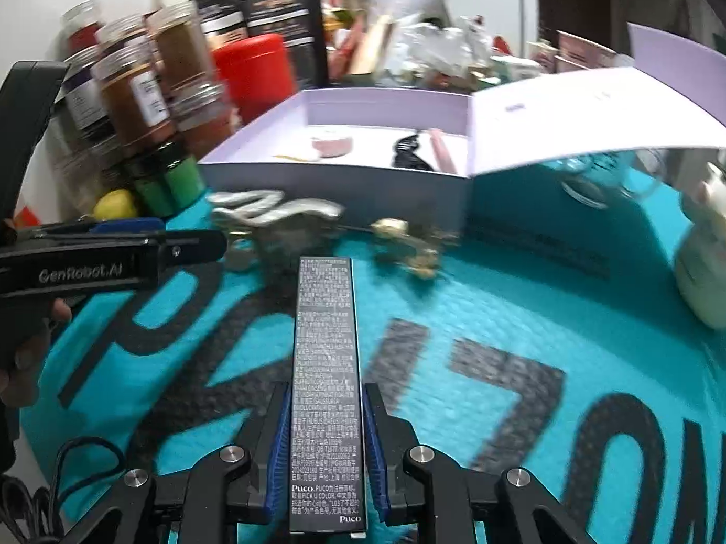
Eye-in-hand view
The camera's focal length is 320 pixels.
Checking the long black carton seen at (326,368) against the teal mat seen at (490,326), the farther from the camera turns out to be the teal mat.
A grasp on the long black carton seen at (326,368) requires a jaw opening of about 25 mm.
